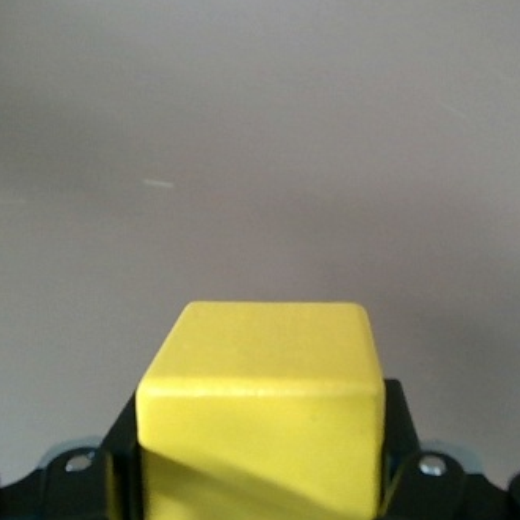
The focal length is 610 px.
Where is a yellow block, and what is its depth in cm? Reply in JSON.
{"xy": [260, 396], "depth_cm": 12.8}
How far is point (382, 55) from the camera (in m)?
0.37
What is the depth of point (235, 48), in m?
0.38
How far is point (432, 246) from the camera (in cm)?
39.2
